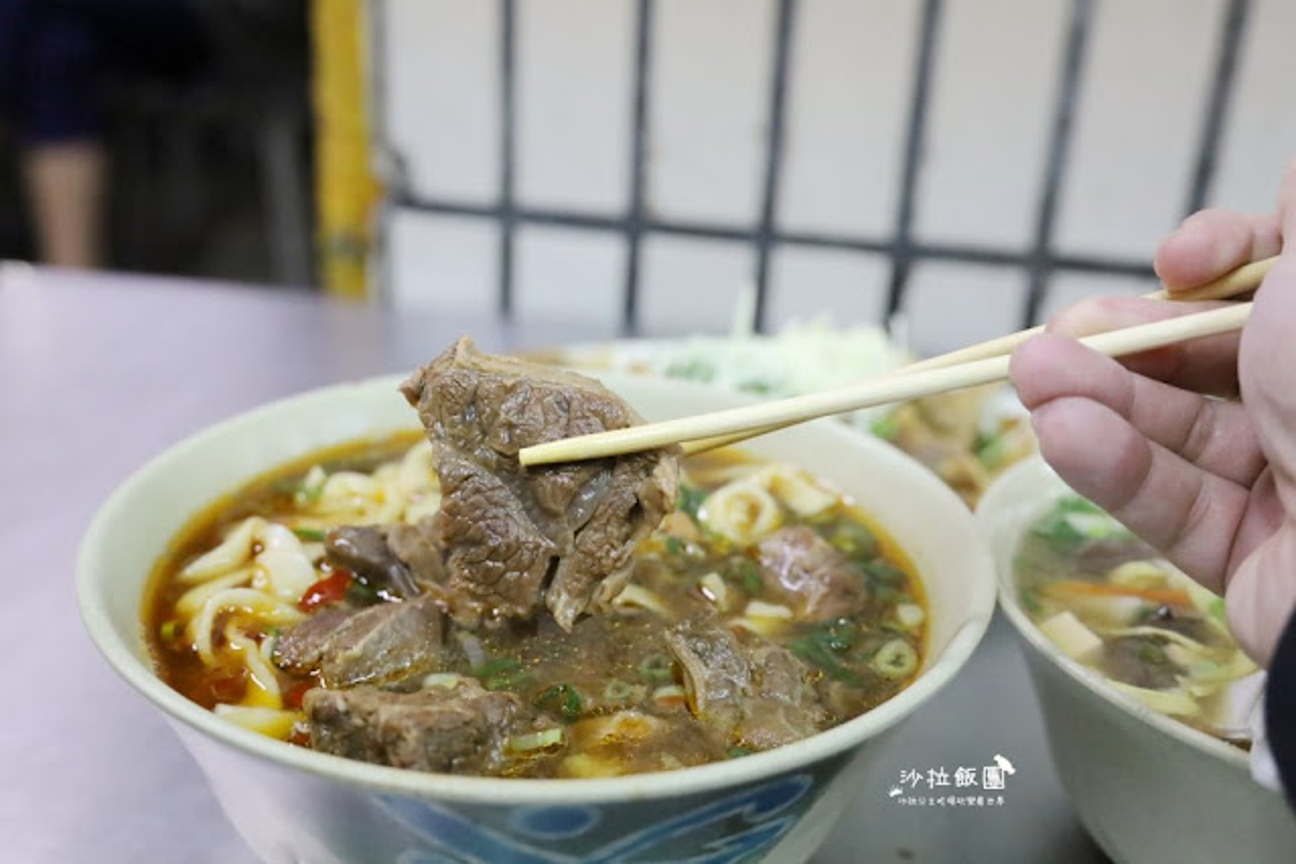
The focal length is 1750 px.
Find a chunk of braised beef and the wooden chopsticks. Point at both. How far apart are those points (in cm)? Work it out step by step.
Chunk of braised beef: at (540, 504), depth ≈ 38.6 cm
Wooden chopsticks: at (907, 380), depth ≈ 35.5 cm
Difference in the image plane ≈ 8.1 cm
Depth difference = 38.6 − 35.5 = 3.1 cm
Straight-line distance = √(difference in the image plane² + depth difference²) = √(8.1² + 3.1²) = 8.7 cm
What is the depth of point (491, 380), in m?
0.38
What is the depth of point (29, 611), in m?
0.48
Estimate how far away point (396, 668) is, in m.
0.38
